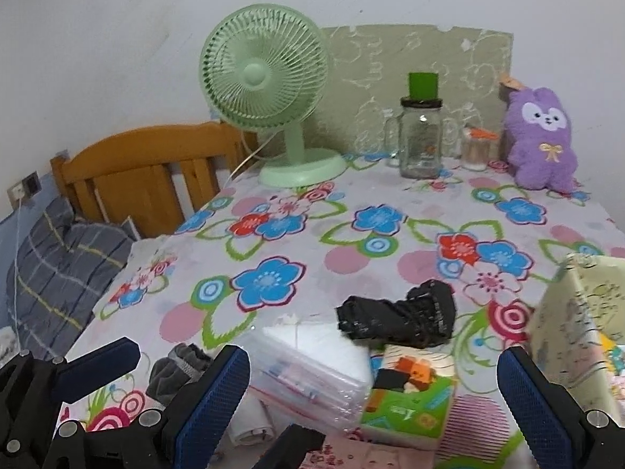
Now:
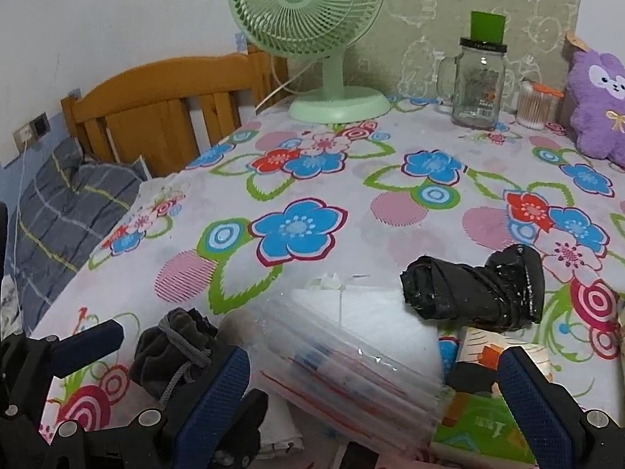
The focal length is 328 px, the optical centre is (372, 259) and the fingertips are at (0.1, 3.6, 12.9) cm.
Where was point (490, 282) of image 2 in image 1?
[405, 311]
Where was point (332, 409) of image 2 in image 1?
[291, 404]
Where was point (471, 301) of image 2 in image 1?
[384, 326]
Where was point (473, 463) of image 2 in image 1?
[395, 441]
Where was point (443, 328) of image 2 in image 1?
[375, 348]
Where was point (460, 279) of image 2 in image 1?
[377, 310]
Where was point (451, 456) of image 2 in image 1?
[377, 436]
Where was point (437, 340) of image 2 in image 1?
[368, 355]
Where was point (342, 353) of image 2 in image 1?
[297, 366]
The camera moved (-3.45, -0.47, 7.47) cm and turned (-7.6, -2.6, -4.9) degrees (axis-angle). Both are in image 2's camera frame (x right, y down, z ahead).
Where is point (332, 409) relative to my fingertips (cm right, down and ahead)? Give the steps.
In image 1: (291, 404)
Lens distortion: significant, but it mostly cancels in the depth
Without the rotation = (291, 404) rotated by (7.6, 2.6, 4.9) degrees = (300, 347)
Shift in y = 347 - 409 = -62 px
Pixels from centre = 347 - 259 = 88 px
Depth = (focal length * move down - pixels from centre * move ahead) / shift = (328 * (-0.47) - 88 * 7.47) / (-62) = (-154.16 - 657.36) / (-62) = -811.52 / (-62) = 13.1 cm
Right of the camera: about -1.7 cm
Down from the camera: about 6.5 cm
From the fingertips = (right, down, depth) - fingertips = (-1.7, 6.5, 13.1) - (0.1, 3.6, 12.9) = (-1.8, 2.9, 0.2) cm
Between the fingers? no
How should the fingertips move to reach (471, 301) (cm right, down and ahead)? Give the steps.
In image 1: (384, 326)
Lens distortion: small
Without the rotation = (384, 326) rotated by (7.6, 2.6, 4.9) degrees = (395, 283)
Shift in x = 395 - 471 = -76 px
Pixels from centre = 395 - 372 = 23 px
Depth = (focal length * move right - pixels from centre * move ahead) / shift = (328 * (-3.45) - 23 * 7.47) / (-76) = (-1131.6 - 171.81) / (-76) = -1303.41 / (-76) = 17.2 cm
Right of the camera: about 5.4 cm
Down from the camera: about 2.3 cm
From the fingertips = (right, down, depth) - fingertips = (5.4, 2.3, 17.2) - (0.1, 3.6, 12.9) = (5.3, -1.3, 4.3) cm
Between the fingers? no
